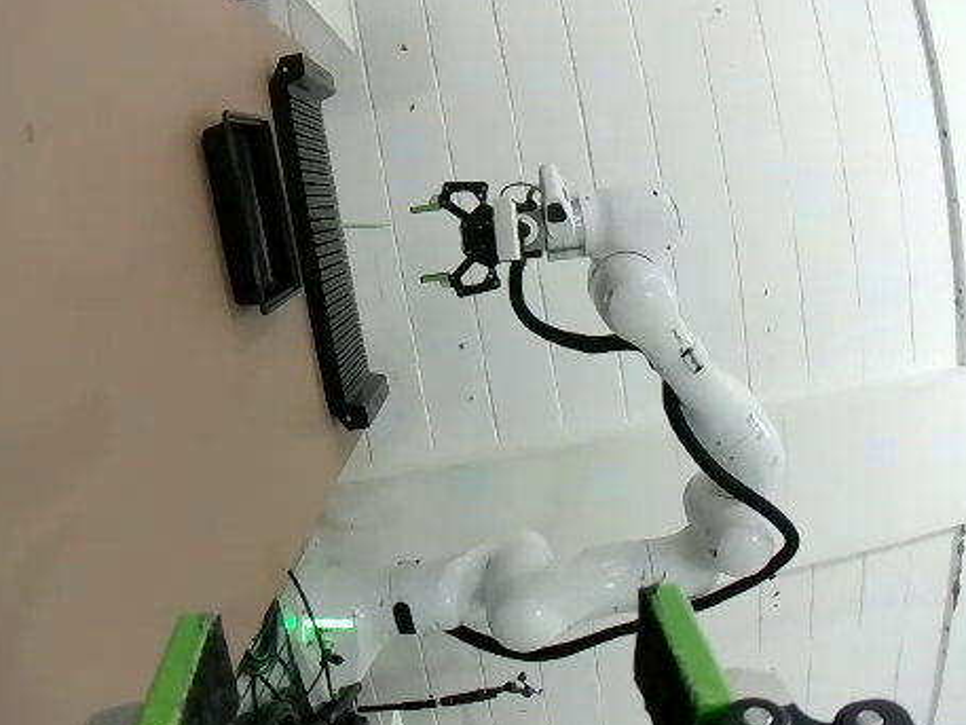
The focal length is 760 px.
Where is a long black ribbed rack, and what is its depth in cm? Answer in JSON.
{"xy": [301, 85], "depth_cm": 90.3}
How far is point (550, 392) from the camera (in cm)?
216.7
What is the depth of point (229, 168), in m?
0.637
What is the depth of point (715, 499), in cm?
98.3
